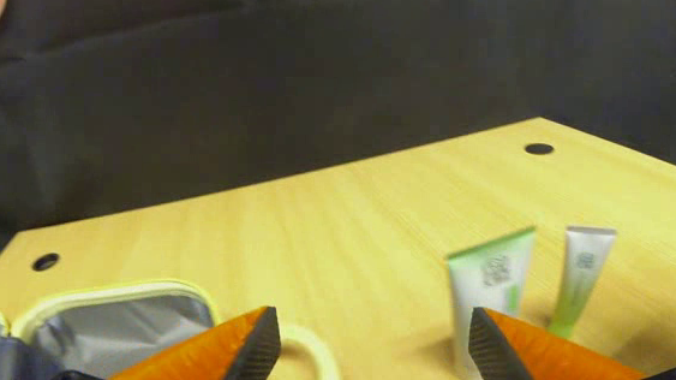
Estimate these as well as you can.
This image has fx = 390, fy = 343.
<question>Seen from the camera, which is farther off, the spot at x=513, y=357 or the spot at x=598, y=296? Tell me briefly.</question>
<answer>The spot at x=598, y=296 sits farther back.</answer>
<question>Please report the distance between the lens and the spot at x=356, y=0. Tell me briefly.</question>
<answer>Its depth is about 547 mm.</answer>
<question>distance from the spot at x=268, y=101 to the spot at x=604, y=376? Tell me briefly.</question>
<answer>That's roughly 597 mm.</answer>
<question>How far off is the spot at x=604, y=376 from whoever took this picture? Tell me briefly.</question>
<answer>Roughly 79 mm from the viewpoint.</answer>
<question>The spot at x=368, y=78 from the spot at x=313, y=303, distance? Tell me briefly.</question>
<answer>It comes to 427 mm.</answer>
